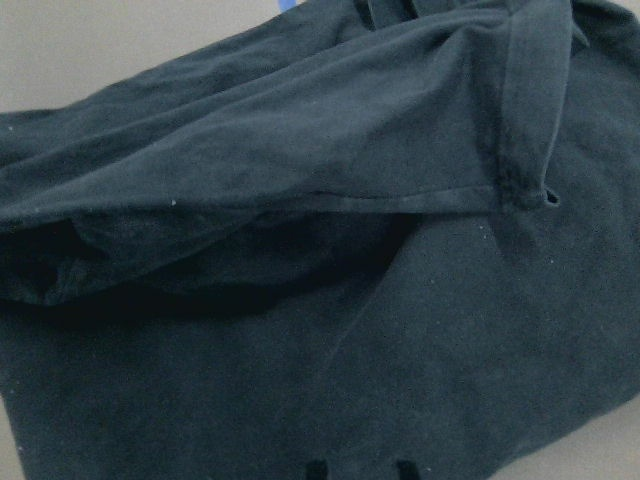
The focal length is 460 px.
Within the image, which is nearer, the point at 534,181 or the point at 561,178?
the point at 534,181

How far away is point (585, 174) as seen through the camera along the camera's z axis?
229 millimetres

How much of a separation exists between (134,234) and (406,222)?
122 millimetres

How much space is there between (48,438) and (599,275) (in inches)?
11.01

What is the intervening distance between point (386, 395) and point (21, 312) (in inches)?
7.27

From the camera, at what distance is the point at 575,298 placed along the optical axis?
0.229 metres

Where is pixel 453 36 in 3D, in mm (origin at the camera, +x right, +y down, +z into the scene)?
(57, -88, 201)

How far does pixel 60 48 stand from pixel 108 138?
0.343ft

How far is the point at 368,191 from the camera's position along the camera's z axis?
0.199 metres

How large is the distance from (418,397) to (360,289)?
0.056 metres

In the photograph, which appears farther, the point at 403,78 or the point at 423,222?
the point at 423,222

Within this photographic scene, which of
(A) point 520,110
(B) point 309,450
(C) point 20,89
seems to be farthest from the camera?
(C) point 20,89

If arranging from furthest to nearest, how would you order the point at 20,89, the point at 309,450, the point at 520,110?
the point at 20,89
the point at 309,450
the point at 520,110

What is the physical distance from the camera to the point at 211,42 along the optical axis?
267mm

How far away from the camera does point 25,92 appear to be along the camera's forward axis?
0.873 feet

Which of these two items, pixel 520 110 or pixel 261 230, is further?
pixel 261 230

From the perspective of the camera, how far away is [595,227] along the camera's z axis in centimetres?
22.5

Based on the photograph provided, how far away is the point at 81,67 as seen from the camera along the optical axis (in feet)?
0.878

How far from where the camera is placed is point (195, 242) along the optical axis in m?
0.205

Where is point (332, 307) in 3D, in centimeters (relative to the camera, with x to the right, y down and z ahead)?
(0.6, 3.4, 23.0)

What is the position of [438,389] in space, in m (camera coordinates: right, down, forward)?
(0.054, 0.069, 0.212)

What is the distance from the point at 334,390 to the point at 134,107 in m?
0.172

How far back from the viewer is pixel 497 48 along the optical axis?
0.194 meters
